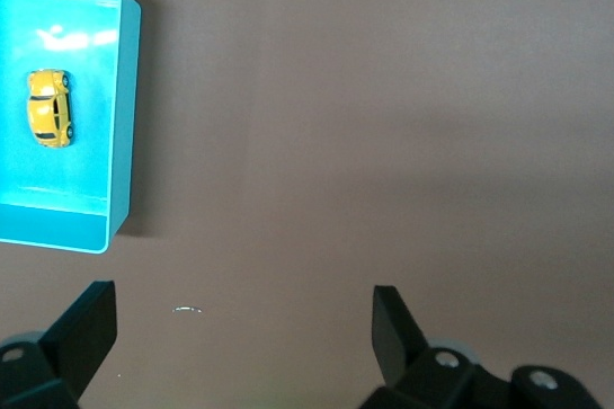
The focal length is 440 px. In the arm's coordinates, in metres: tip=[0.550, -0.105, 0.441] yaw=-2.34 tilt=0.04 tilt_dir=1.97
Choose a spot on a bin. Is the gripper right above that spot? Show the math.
Bin: at (124, 129)
Going straight down, the gripper lands at: (271, 148)
Error right in the image ~ -0.186 m
Error up in the image ~ 0.034 m
Image right, in the arm's axes = (cos(yaw), sin(yaw)) = (cos(-2.34), sin(-2.34)) = (-0.696, -0.718)
Image up, in the arm's axes = (-sin(yaw), cos(yaw)) = (0.718, -0.696)
Move = error right * image right + error up * image up = -0.186 * (-0.696, -0.718) + 0.034 * (0.718, -0.696) = (0.154, 0.110) m
Target = tip + move = (0.550, -0.105) + (0.154, 0.110) = (0.704, 0.005) m
Distance to move = sqrt(0.154**2 + 0.110**2) = 0.189 m
Lined up (within 0.02 m)? 0.189 >= 0.02, so no
